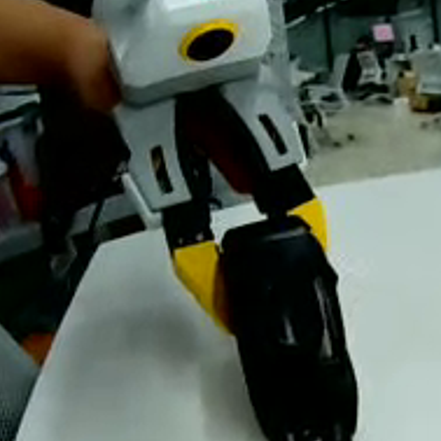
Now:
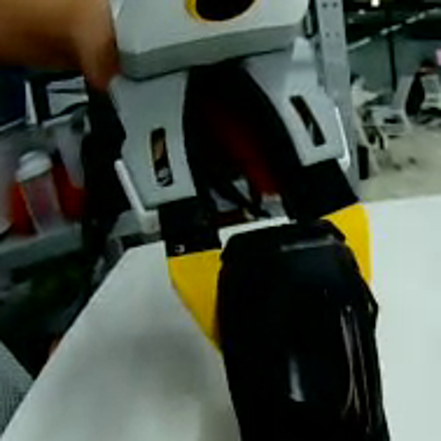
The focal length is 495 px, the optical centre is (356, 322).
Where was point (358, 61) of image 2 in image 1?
[294, 41]
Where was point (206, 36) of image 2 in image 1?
[193, 71]
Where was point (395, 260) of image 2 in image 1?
[350, 237]
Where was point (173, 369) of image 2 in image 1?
[168, 341]
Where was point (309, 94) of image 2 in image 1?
[273, 112]
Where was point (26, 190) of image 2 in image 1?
out of view
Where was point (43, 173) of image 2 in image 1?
out of view
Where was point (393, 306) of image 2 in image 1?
[346, 279]
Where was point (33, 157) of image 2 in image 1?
out of view
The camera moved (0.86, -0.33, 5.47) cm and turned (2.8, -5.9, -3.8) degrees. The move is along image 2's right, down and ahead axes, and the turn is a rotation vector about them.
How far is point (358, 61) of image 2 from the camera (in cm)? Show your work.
Same point in image 1: (294, 41)
Lens distortion: too large to triangulate
Depth: about 501.4 cm
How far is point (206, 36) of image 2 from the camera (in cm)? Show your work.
Same point in image 1: (193, 71)
Lens distortion: too large to triangulate
Depth: about 15.3 cm
